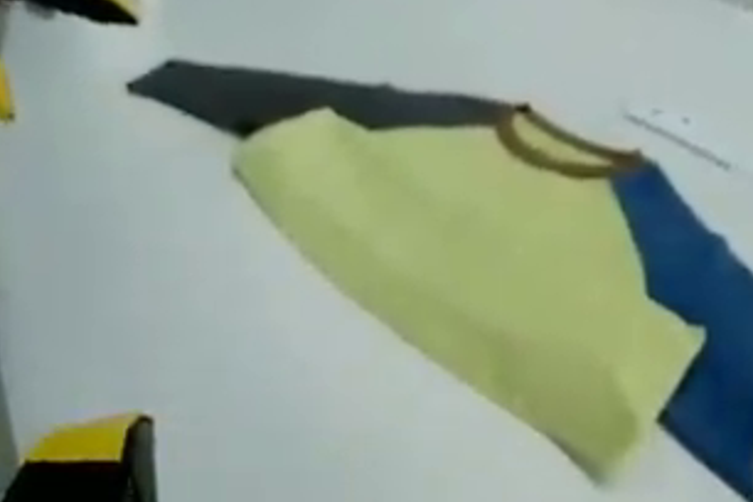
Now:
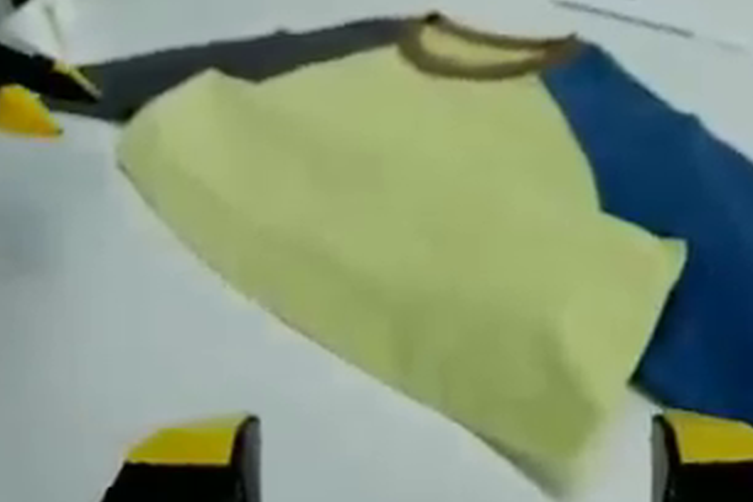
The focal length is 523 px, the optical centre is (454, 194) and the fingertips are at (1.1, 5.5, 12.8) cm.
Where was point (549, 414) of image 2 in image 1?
[603, 429]
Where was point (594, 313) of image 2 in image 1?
[636, 368]
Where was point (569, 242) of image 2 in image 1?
[620, 314]
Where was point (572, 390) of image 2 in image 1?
[621, 415]
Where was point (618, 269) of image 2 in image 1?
[655, 340]
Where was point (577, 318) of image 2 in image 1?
[623, 368]
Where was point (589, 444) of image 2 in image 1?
[629, 453]
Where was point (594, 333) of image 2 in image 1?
[635, 380]
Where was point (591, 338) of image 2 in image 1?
[633, 383]
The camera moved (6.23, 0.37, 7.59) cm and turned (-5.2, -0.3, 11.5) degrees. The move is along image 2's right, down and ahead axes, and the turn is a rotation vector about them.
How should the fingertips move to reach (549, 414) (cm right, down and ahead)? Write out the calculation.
Match in image 1: (603, 429)
Lens distortion: too large to triangulate
Estimated depth: about 16.0 cm
Right of the camera: about 3.2 cm
Down from the camera: about 7.3 cm
Offset = (right, down, depth) - fingertips = (3.2, 7.3, 16.0) - (1.1, 5.5, 12.8) = (2.1, 1.8, 3.2) cm
Between the fingers? no
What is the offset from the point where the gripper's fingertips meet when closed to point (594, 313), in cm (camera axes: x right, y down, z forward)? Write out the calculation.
Match in image 1: (636, 368)
Lens distortion: too large to triangulate
Estimated depth: about 18.0 cm
Right of the camera: about 5.0 cm
Down from the camera: about 4.3 cm
Offset = (right, down, depth) - fingertips = (5.0, 4.3, 18.0) - (1.1, 5.5, 12.8) = (3.9, -1.2, 5.2) cm
Between the fingers? no
